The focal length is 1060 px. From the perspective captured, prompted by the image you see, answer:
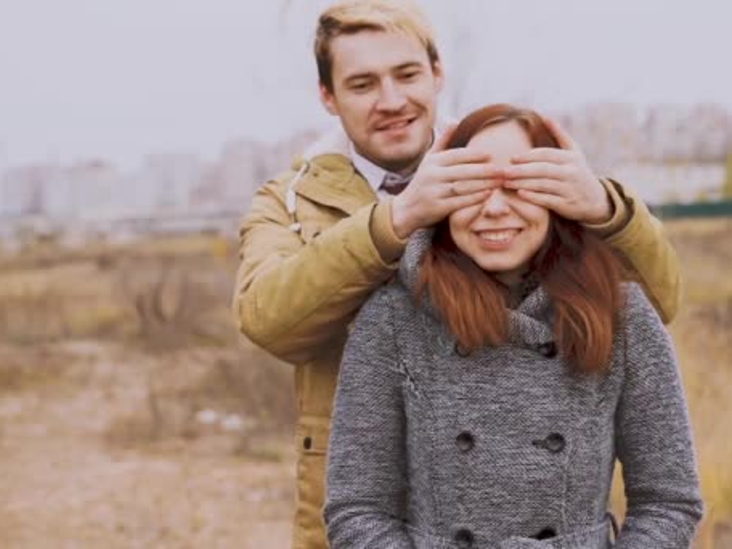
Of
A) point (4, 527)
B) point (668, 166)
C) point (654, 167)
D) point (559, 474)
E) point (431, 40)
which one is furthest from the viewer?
point (668, 166)

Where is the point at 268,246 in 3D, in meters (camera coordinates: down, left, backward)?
(-0.05, 0.18, -1.97)

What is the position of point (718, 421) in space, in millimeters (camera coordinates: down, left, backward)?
(736, -1765, -5301)

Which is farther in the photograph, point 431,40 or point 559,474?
point 431,40

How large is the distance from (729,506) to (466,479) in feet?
11.3

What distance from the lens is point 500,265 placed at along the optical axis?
5.44 feet

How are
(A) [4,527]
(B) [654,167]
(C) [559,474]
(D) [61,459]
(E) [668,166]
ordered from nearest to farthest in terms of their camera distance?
(C) [559,474], (A) [4,527], (D) [61,459], (B) [654,167], (E) [668,166]

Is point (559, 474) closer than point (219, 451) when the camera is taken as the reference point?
Yes

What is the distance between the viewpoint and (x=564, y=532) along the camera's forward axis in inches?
65.6

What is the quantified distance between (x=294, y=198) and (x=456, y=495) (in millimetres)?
696

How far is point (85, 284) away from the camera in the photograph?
63.8ft

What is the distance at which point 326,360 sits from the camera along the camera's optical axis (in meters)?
2.00

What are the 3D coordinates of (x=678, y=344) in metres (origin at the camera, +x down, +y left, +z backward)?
(0.46, -2.05, -6.95)

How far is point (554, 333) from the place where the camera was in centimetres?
164

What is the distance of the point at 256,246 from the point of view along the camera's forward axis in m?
2.00

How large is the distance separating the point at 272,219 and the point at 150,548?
4114 mm

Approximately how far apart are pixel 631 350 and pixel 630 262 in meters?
0.18

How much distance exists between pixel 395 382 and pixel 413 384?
0.03 meters

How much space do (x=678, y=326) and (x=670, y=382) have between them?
6125 mm

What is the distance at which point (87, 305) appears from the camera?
16466mm

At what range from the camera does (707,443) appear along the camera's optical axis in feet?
16.4

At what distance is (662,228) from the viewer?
71.6 inches

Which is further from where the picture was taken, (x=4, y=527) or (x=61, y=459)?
(x=61, y=459)
